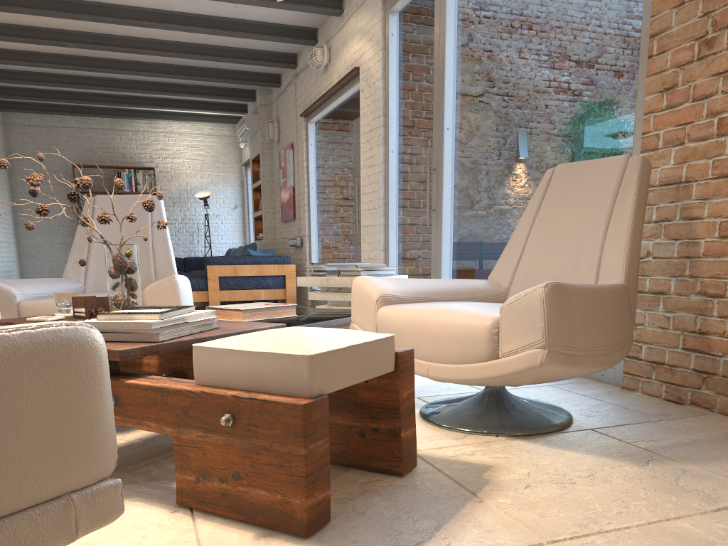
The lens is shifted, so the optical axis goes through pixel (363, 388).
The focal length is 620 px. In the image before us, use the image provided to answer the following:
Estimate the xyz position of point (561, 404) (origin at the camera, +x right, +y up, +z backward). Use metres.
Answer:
(0.83, -0.07, -2.60)

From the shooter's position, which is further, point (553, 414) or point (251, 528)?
point (553, 414)

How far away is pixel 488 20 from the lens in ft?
12.5

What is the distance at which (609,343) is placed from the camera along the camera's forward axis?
6.39 ft

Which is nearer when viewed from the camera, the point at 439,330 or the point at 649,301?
the point at 439,330

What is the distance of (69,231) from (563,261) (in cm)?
1055

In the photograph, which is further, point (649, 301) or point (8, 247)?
point (8, 247)

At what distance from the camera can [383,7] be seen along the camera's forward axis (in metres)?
5.09

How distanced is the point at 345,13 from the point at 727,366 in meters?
5.17

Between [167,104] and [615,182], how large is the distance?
903 cm

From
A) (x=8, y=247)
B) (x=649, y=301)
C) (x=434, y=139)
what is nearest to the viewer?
(x=649, y=301)

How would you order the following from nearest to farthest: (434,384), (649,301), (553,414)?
1. (553,414)
2. (649,301)
3. (434,384)

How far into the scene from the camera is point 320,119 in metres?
7.20

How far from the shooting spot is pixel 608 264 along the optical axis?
2.29 meters

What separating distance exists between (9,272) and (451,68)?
326 inches

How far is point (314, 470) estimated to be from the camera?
136 centimetres

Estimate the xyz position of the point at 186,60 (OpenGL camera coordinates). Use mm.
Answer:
(-2212, 4096, -7729)

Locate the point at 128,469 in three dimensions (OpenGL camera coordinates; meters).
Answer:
(-0.70, -0.24, -1.84)

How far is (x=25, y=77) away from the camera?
817 cm

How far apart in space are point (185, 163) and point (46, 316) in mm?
9927

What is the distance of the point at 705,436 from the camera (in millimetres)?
2113

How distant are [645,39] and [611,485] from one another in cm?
205

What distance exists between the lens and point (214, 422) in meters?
1.44
